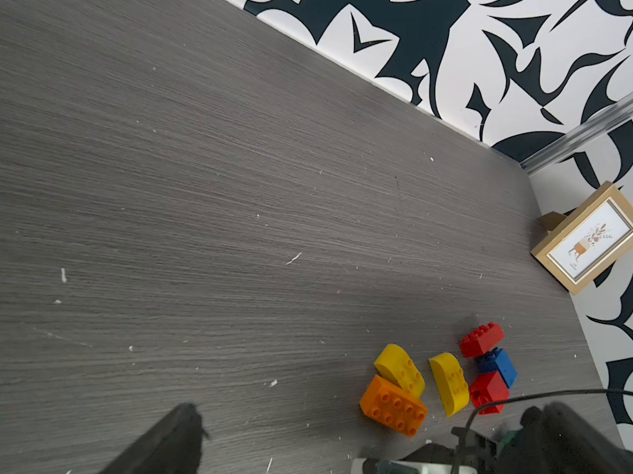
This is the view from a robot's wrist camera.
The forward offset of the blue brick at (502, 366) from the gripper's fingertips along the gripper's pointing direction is twenty-eight centimetres.
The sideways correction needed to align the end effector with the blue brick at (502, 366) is eighteen centimetres right.
